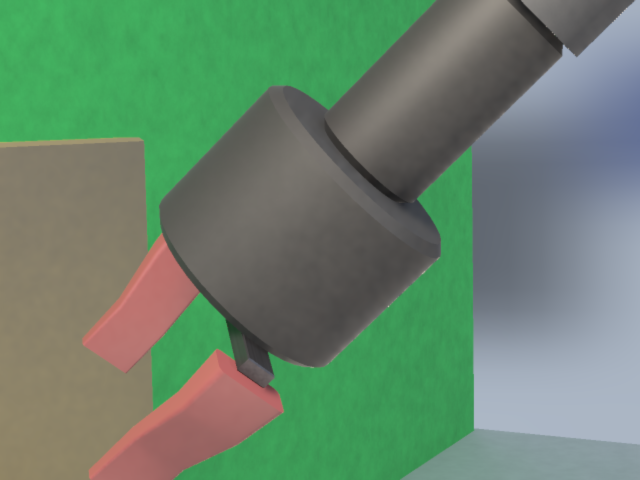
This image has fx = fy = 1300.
Say which is more distant from the camera: the spot at [270, 341] or the spot at [1, 18].
The spot at [1, 18] is the more distant one.
Camera-wise, the spot at [303, 416] or the spot at [337, 316], which is closer?
Going with the spot at [337, 316].
Depth to the spot at [273, 111], please.
Somewhere near 1.4 feet.
how far is it the spot at [1, 18] to the spot at [337, 316]
Somewhere around 7.9 feet.
